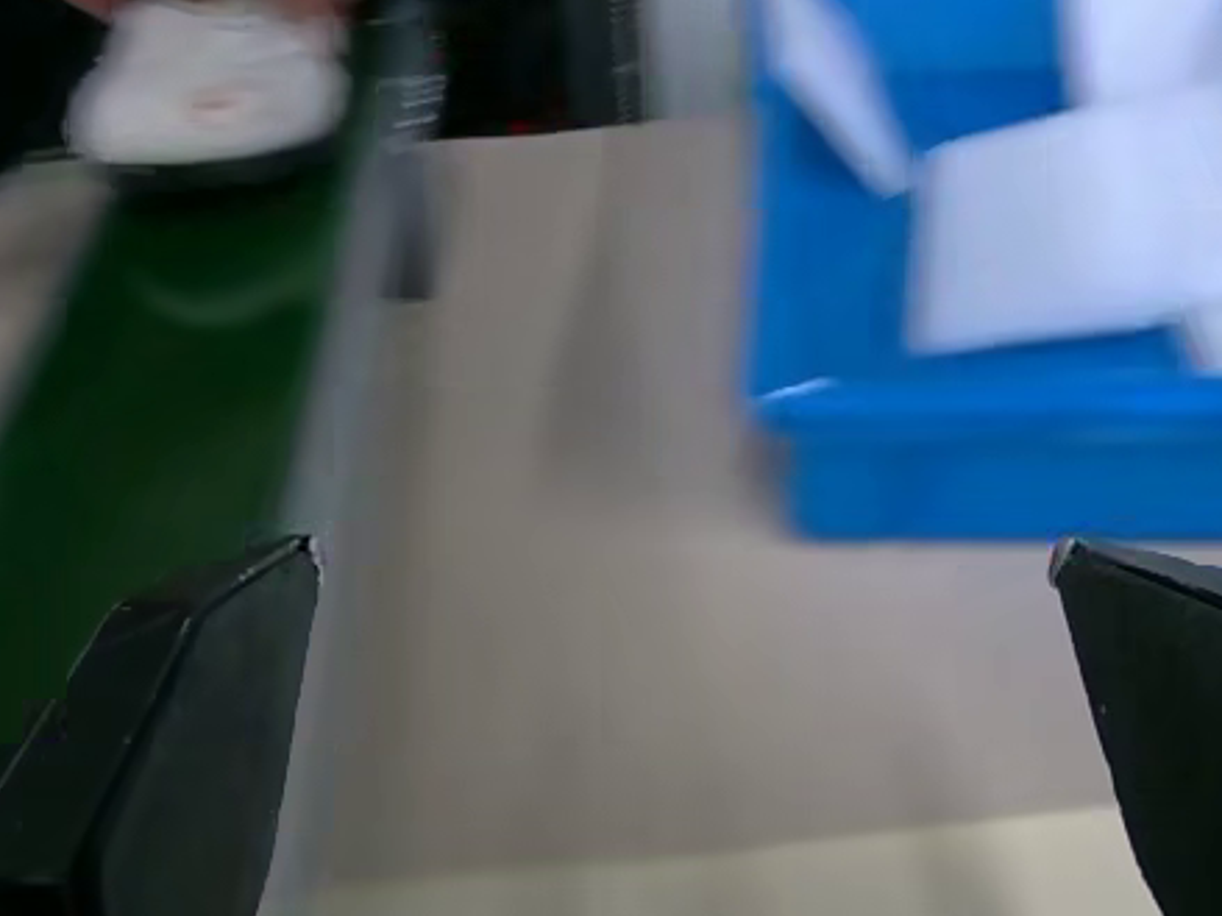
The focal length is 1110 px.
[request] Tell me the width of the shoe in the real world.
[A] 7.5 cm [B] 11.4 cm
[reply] [A] 7.5 cm
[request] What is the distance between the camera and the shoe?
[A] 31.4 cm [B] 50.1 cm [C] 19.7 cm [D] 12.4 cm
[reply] [A] 31.4 cm
